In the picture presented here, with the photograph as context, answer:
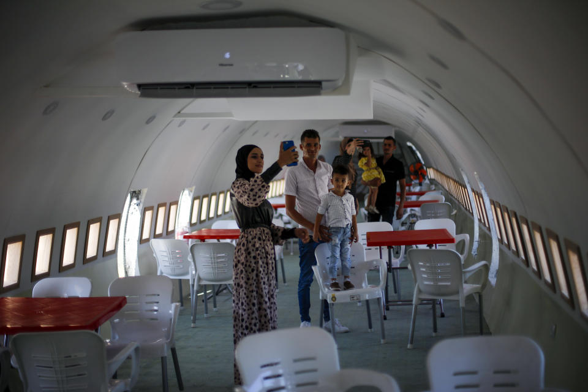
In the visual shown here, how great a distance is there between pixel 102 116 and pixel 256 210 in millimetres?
3189

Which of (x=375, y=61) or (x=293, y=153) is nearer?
(x=293, y=153)

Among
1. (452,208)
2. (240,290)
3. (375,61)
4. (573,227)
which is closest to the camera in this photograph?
(573,227)

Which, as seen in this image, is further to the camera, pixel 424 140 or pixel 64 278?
pixel 424 140

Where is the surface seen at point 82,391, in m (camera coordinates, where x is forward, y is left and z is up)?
(4.19, 1.40, -1.29)

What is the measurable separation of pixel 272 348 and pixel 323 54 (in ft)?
10.2

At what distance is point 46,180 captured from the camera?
7.18 meters

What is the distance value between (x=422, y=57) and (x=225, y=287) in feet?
19.8

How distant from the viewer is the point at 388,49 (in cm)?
712

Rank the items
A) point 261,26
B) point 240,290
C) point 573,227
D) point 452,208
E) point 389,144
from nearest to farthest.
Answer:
point 573,227 < point 240,290 < point 261,26 < point 389,144 < point 452,208

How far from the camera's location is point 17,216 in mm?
6727

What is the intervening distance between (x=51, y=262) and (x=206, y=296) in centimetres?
241

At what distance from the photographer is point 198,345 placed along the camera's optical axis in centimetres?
785

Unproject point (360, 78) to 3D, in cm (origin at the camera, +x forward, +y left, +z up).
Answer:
(946, -100, 176)

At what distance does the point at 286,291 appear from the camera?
11.4m

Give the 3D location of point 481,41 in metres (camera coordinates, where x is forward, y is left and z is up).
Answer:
(3.90, -1.16, 0.96)

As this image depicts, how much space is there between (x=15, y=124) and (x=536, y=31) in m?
4.88

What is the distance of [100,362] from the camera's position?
163 inches

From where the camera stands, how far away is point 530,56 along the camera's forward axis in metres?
3.31

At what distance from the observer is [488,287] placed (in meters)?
8.92

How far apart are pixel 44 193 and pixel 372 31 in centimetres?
409

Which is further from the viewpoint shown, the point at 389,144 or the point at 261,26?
the point at 389,144

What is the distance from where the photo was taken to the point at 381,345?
742cm
